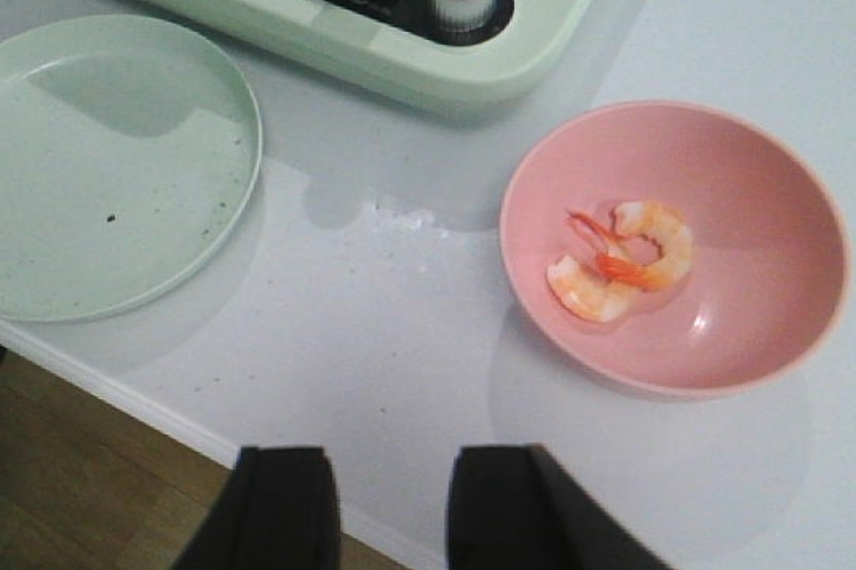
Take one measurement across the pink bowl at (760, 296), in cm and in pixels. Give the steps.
Real span ~ 13.0 cm
Edges: (542, 139), (804, 357)
Apparent span = sqrt((804 - 542)**2 + (357 - 139)**2) = 341 px
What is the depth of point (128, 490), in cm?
112.4
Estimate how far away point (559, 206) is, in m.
0.36
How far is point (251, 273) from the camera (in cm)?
38.0
